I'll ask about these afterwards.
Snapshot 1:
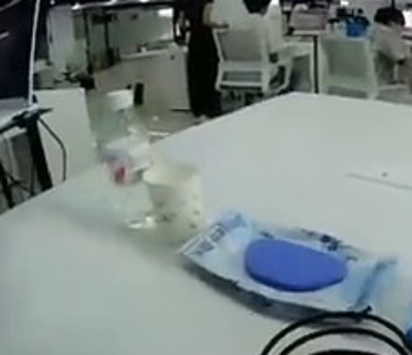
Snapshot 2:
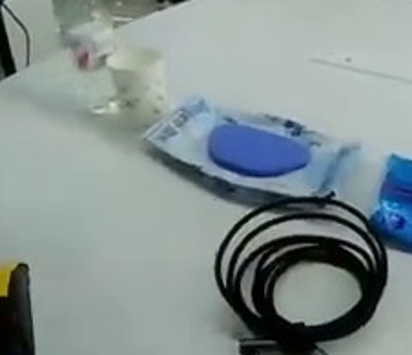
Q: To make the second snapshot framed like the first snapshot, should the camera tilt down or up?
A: up
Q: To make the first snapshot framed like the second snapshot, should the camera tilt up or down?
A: down
